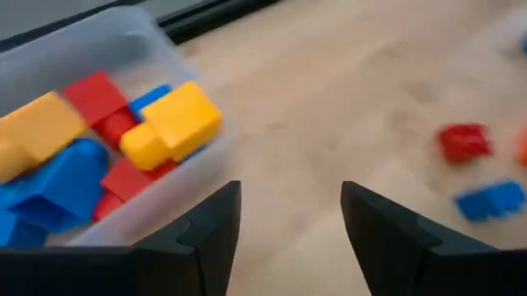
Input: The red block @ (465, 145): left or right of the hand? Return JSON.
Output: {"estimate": "right"}
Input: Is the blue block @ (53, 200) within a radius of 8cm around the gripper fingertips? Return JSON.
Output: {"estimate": false}
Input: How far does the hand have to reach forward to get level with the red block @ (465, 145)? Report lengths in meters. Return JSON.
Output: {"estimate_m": 0.122}
